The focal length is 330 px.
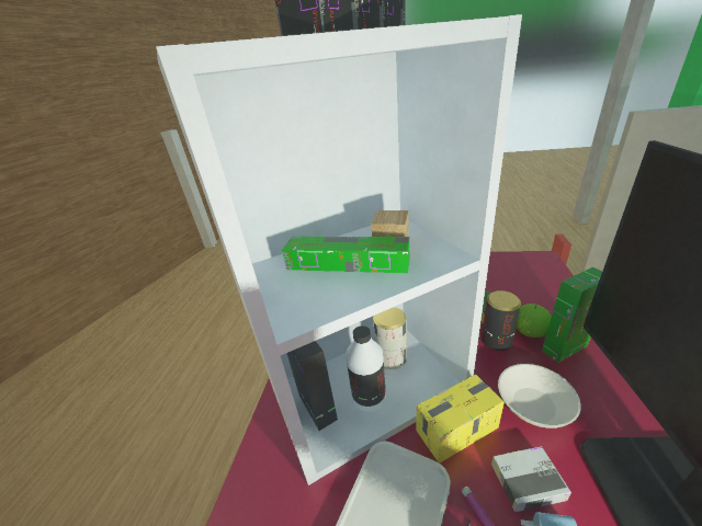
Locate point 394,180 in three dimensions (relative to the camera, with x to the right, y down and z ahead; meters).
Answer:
(0.080, -0.152, 0.606)

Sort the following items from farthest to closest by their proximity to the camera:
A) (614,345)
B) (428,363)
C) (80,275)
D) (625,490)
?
(80,275) → (428,363) → (614,345) → (625,490)

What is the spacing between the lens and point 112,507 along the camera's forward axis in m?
1.219

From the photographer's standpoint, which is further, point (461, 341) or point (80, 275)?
point (80, 275)

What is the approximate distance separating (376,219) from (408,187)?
117 mm

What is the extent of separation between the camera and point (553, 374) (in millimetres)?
625

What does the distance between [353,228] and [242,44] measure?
38.9cm

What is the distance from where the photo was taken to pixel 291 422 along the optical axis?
450mm

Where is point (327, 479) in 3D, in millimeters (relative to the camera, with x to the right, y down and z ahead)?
(-39, 356, 541)

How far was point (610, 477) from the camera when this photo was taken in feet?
1.618

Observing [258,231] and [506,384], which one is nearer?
[258,231]

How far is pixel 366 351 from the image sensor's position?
1.822 feet

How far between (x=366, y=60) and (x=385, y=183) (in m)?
0.195

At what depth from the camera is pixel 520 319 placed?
2.405 ft

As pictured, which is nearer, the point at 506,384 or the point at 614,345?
the point at 614,345

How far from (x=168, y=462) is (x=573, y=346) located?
151.4 cm

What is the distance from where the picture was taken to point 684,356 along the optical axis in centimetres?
42.5

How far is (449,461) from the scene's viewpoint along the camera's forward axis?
1.786 feet

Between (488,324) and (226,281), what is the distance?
7.070 ft

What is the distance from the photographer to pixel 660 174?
1.457 feet

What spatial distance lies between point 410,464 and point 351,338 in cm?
27.0

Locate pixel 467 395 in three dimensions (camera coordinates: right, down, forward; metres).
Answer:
(0.199, 0.225, 0.562)

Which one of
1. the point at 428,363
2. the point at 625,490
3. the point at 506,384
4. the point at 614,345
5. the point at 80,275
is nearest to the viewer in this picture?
the point at 625,490
